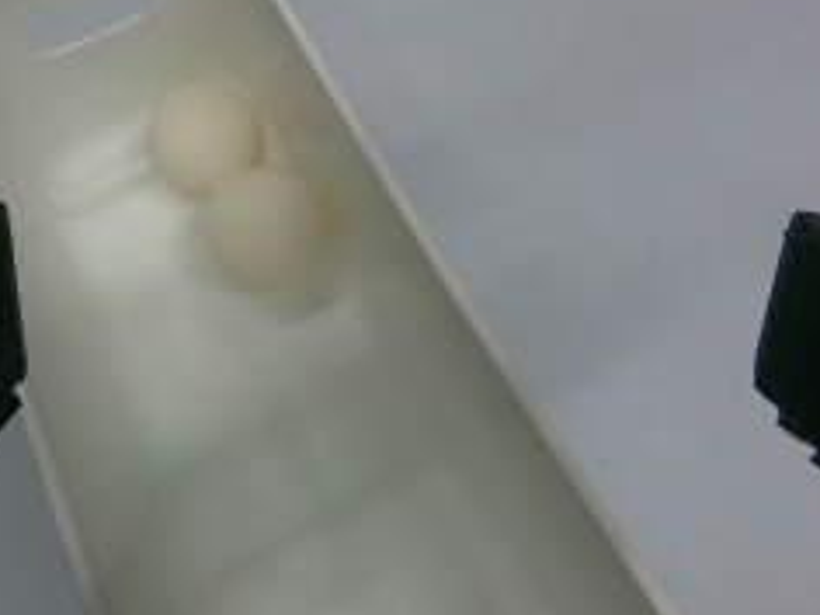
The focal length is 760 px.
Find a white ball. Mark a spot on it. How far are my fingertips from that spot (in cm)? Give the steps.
Where the fingertips would meet: pixel (383, 259), depth ≈ 11.4 cm
White ball: pixel (203, 119), depth ≈ 26.9 cm
Forward = object depth - fingertip depth = 26.9 - 11.4 = 15.5 cm
Right of the fingertips ≈ -5.1 cm
Down from the fingertips ≈ -3.9 cm
Straight-line distance = √(forward² + right² + down²) = √(15.5² + (-5.1)² + (-3.9)²) = 16.8 cm
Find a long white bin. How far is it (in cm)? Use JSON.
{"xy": [307, 474], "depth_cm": 23.7}
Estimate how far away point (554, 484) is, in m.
0.159
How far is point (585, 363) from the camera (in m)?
0.246
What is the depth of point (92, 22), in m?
0.319
